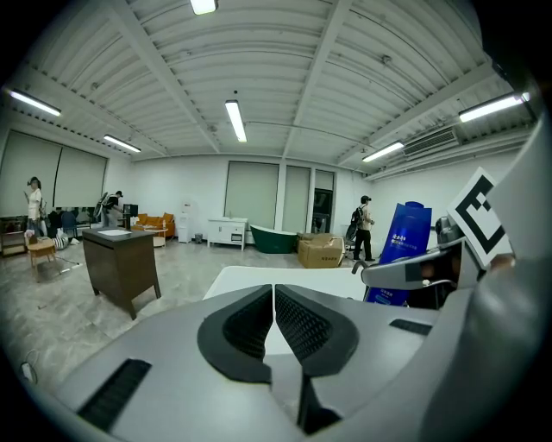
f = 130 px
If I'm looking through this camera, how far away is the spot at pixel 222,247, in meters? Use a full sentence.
The depth at the spot at pixel 222,247 is 3.25 m.
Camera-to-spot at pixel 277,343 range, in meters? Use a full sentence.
The spot at pixel 277,343 appears at a camera distance of 0.38 m.
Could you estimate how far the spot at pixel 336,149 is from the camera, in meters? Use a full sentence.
The distance from the camera to the spot at pixel 336,149 is 2.93 m.
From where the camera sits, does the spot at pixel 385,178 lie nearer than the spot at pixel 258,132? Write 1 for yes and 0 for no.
0
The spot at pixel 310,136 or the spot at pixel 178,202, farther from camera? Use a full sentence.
Of the spot at pixel 310,136 and the spot at pixel 178,202, the one farther from the camera is the spot at pixel 178,202.
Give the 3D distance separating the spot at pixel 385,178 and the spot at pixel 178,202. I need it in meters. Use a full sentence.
A string stretched from the spot at pixel 385,178 to the spot at pixel 178,202 would measure 6.40 m.
